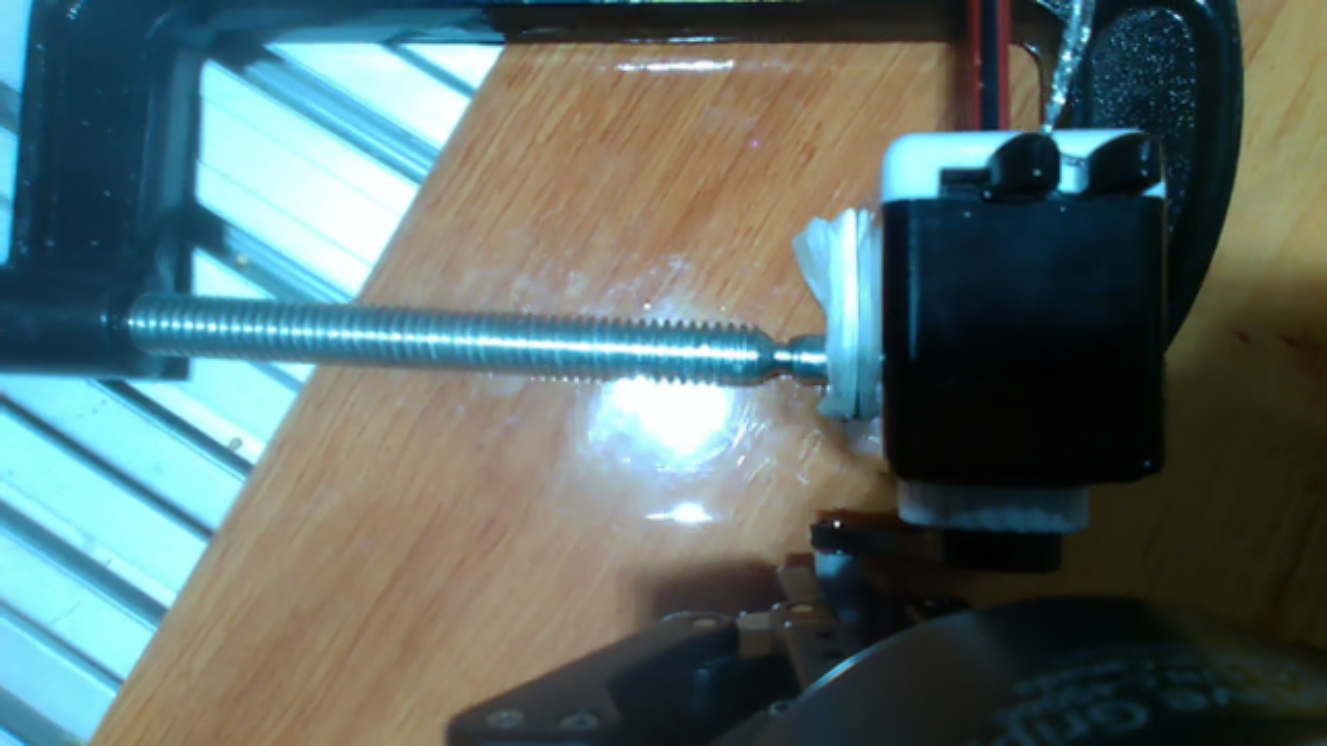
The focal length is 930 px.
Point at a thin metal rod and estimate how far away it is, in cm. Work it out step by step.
Location: (195, 328)
Edge pixels: (474, 369), (477, 313)
Apparent size = sqrt((477 - 474)**2 + (369 - 313)**2) = 56 px
Actual size ~ 1.3 cm
Distance from the camera = focal length * actual size / apparent size = 930 * 1.3 / 56 = 21.6 cm
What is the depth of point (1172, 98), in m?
0.207
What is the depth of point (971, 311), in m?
0.149
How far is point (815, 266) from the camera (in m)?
0.197
